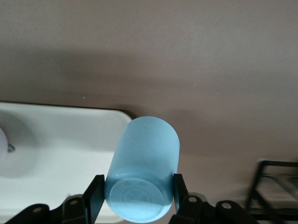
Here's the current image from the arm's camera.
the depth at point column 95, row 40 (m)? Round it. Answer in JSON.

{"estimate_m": 0.24}

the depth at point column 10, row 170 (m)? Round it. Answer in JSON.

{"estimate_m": 0.29}

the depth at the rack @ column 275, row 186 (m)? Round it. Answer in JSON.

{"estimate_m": 0.34}

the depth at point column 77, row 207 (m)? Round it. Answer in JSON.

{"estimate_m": 0.11}

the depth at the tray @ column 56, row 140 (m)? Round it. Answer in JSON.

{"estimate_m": 0.28}

